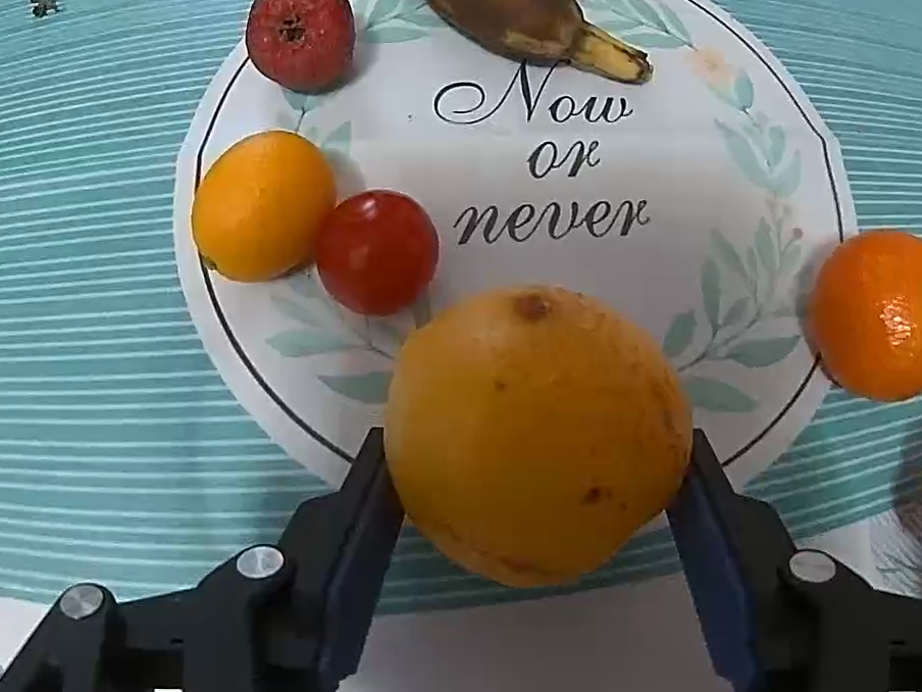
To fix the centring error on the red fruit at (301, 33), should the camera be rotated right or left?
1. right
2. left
2
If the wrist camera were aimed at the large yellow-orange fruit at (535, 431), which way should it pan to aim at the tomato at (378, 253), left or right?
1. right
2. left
2
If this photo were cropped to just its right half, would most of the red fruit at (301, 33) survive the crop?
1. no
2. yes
1
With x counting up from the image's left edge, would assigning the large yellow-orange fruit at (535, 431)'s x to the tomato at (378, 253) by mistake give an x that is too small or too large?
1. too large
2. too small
1
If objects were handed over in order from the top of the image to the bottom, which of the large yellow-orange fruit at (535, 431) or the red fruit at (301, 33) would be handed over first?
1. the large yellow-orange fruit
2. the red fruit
2
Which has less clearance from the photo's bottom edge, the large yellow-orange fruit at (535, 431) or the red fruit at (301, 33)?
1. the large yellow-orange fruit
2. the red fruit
1
